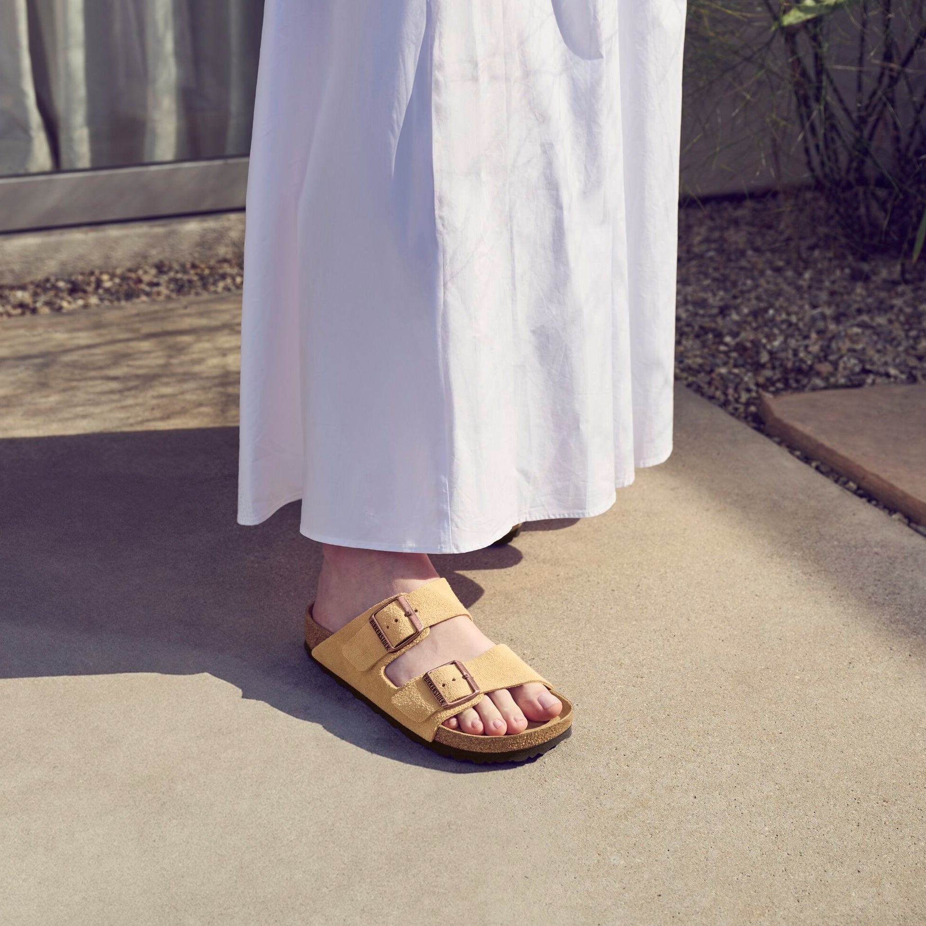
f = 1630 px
Input: Next: the spot at (x=819, y=525) or the metal buckle @ (x=408, y=614), which is closer to the camera?
Output: the metal buckle @ (x=408, y=614)
Input: How far away from the viewer does the dark rubber sole @ (x=444, y=746) sit?
Output: about 1.2 metres
Input: between the spot at (x=218, y=602) and the cork footbed @ (x=459, y=739) which is further from camera
Output: the spot at (x=218, y=602)
Input: distance from camera to the tan suede sandal @ (x=433, y=686)?
Output: about 1.3 metres
Input: dist the spot at (x=218, y=602) to the cork footbed @ (x=459, y=739)?
Output: about 0.3 metres
